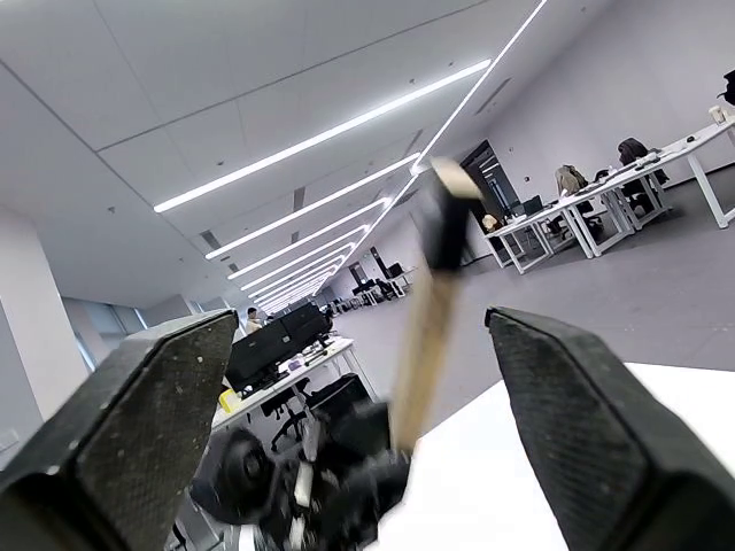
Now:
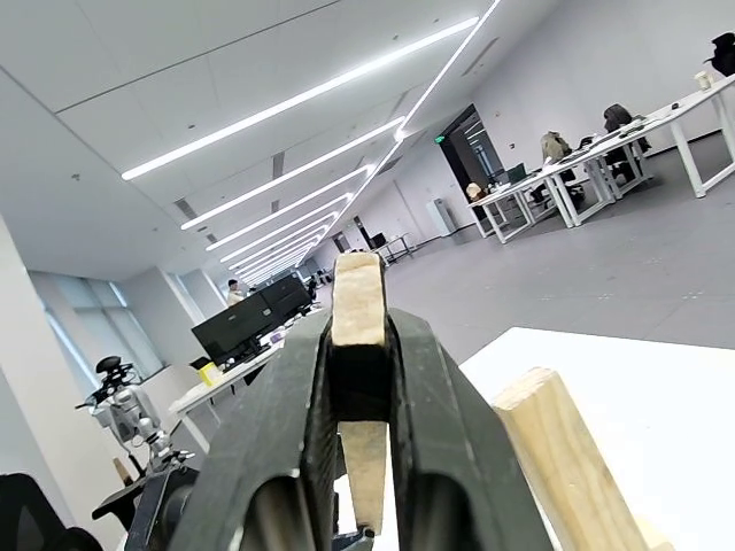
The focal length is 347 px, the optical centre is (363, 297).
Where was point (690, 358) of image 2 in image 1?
[724, 384]
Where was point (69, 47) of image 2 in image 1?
[112, 91]
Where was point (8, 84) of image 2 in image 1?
[54, 123]
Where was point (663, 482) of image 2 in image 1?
hidden
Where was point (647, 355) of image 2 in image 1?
[680, 381]
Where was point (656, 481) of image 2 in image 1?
hidden
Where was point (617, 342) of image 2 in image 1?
[648, 369]
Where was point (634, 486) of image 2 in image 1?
hidden
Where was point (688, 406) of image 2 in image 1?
[725, 431]
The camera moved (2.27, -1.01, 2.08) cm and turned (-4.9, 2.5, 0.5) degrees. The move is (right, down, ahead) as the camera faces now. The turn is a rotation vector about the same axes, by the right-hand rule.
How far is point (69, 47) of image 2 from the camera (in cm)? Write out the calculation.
Match in image 1: (112, 91)
Lens distortion: small
With the camera's turn undone = (112, 91) rotated by (4.9, -2.5, -0.5) degrees = (70, 43)
Parallax in y = 43 - 47 = -4 px, too small to triangulate
Depth by eye ≈ 192.7 cm
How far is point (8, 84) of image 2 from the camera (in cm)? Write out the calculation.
Match in image 1: (54, 123)
Lens distortion: too large to triangulate
Depth by eye ≈ 191.1 cm
